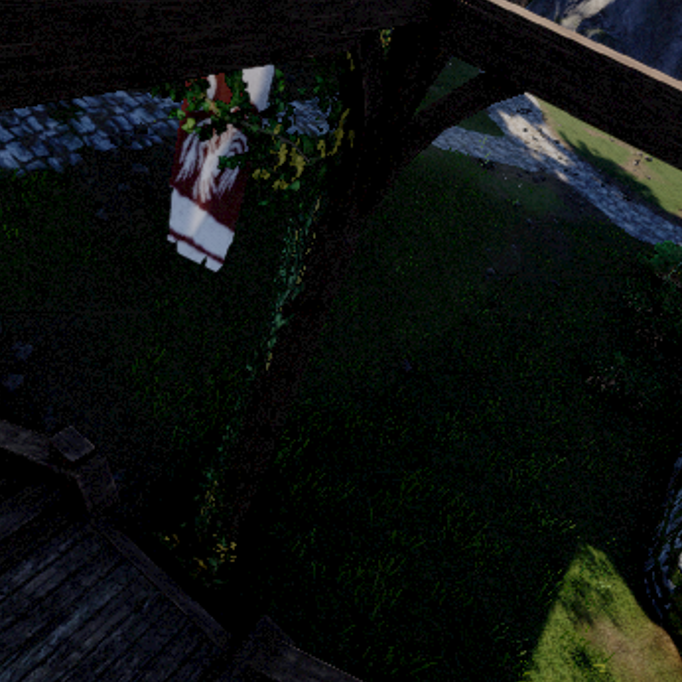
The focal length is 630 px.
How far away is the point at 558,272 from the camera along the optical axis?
19532 millimetres

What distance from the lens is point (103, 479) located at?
20.7 feet

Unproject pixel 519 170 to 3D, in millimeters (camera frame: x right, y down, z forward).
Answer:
(6434, -6246, 24161)

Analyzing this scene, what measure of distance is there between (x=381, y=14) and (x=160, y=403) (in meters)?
7.41

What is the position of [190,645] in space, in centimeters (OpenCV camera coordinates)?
(-145, 288, 576)

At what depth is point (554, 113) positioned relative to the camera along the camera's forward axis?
1282 inches

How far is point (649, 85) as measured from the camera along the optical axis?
11.8 ft

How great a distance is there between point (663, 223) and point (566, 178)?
13.2ft

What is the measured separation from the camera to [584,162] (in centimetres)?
2826

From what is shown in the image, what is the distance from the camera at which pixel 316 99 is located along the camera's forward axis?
17.7 meters

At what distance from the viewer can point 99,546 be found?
6.15m

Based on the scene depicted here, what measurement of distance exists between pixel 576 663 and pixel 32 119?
497 inches

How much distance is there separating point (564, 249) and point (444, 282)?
21.1 ft

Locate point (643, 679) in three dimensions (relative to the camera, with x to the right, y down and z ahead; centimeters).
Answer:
(468, 531, 1013)

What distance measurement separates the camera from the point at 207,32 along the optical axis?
2457 millimetres

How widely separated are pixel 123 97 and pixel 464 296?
920 cm

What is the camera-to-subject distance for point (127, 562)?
613 cm
